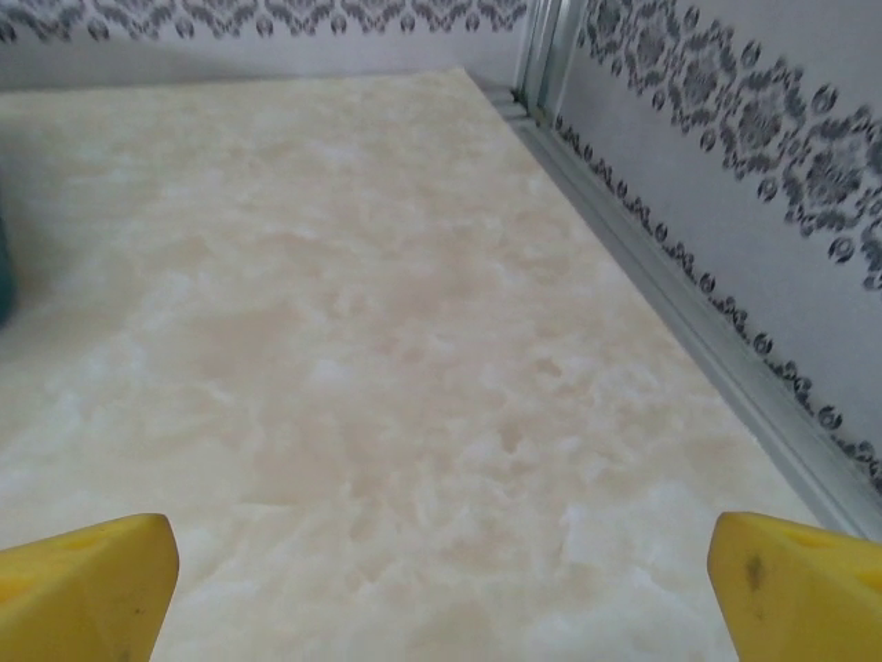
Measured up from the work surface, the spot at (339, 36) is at 3.2 cm.
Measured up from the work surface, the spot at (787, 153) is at 6.7 cm.
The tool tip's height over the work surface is 11.7 cm.
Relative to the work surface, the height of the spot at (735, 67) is 8.9 cm.
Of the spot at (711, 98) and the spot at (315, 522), the spot at (711, 98) is higher.
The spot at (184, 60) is 1.8 cm above the work surface.
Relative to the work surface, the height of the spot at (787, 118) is 8.2 cm.
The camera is 21.0 cm above the work surface.
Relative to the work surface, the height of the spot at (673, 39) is 8.3 cm.
